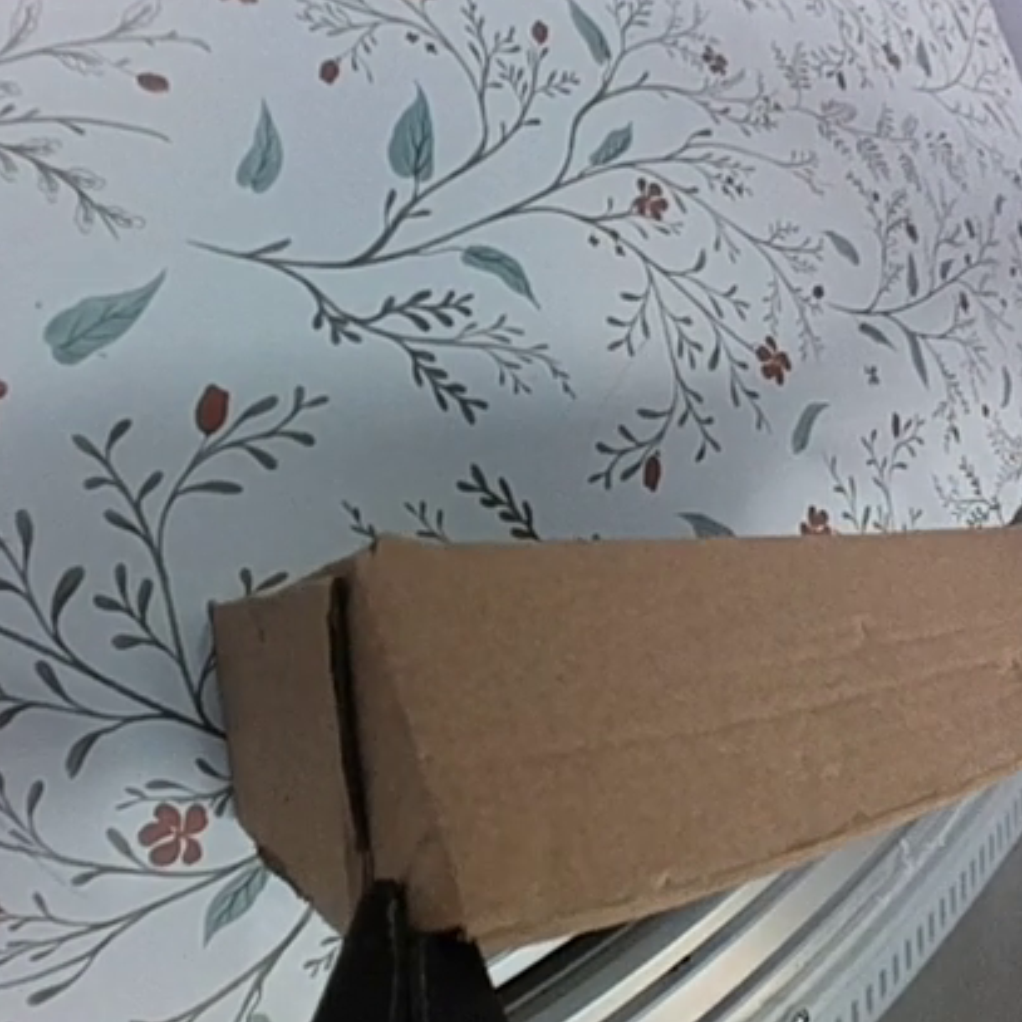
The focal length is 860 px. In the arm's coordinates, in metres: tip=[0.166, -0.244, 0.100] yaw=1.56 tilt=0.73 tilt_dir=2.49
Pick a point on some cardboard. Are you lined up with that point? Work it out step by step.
Cardboard: at (596, 734)
Going straight down, the gripper lands at: (308, 849)
Gap right in the picture ≈ 0.019 m
Gap up in the picture ≈ 0.022 m
Picture right, in the arm's axes = (cos(yaw), sin(yaw)) = (cos(1.56), sin(1.56)) = (0.011, 1.000)
Picture up, in the arm's axes = (-sin(yaw), cos(yaw)) = (-1.000, 0.011)
Move = gap right × picture right + gap up × picture up = 0.019 × (0.011, 1.000) + 0.022 × (-1.000, 0.011) = (-0.022, 0.019) m
Target = tip + move = (0.166, -0.244) + (-0.022, 0.019) = (0.144, -0.225) m
Length of the move = √((-0.022)² + 0.019²) = 0.029 m
Lined up (within 0.02 m)? 0.029 ≥ 0.02, so no
